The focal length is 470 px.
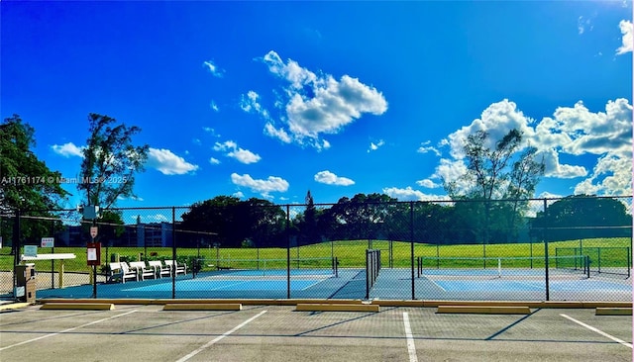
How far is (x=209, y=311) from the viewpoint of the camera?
35.4 feet

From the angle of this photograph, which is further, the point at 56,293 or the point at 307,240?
the point at 307,240

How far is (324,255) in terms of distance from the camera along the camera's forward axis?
31562 millimetres

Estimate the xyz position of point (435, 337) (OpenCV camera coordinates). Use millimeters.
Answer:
(1941, 2575, 7660)

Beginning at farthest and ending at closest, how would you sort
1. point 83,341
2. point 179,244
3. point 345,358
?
1. point 179,244
2. point 83,341
3. point 345,358

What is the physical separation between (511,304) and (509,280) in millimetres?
8777

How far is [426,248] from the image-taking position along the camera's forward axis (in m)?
35.2

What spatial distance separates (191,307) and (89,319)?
84.5 inches

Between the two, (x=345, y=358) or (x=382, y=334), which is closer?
(x=345, y=358)

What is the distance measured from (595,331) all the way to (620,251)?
94.9 ft

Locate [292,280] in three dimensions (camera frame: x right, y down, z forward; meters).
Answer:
(-1.00, 4.11, 19.27)

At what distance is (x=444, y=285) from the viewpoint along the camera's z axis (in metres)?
16.6

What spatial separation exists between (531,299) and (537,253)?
75.1ft

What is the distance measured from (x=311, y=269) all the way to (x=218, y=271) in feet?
17.5

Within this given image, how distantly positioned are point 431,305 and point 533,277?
11.1 m

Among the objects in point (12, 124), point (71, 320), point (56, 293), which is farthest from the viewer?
point (12, 124)

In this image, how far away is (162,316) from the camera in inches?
395

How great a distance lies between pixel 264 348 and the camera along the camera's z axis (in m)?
7.01

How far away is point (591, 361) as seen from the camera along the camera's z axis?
20.2ft

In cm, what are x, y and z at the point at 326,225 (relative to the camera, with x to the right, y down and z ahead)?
(44, 206, 2178)

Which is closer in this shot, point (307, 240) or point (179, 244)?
point (307, 240)

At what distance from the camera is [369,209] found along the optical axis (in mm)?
26234

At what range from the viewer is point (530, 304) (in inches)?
416
